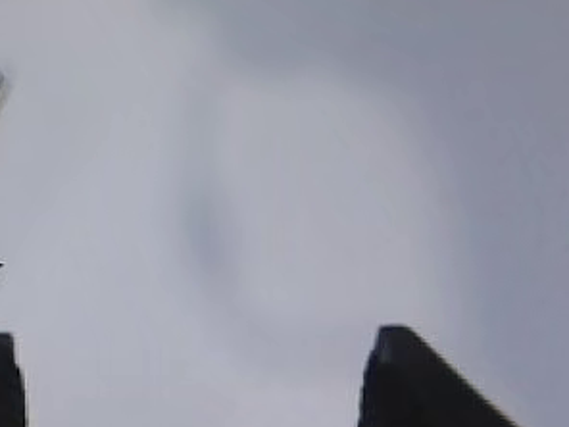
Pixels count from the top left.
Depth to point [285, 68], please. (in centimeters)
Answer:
Roughly 36.2 cm.
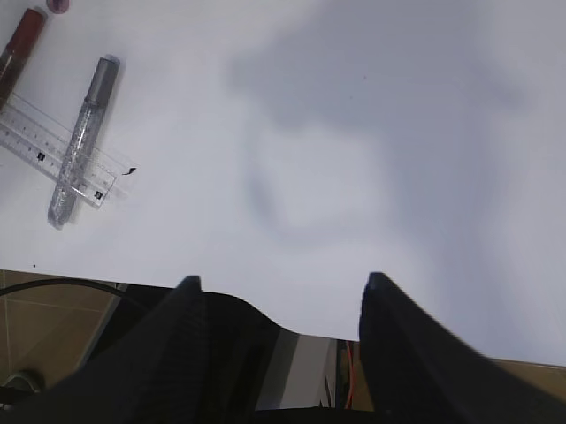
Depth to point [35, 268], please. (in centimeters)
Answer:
Roughly 34.3 cm.
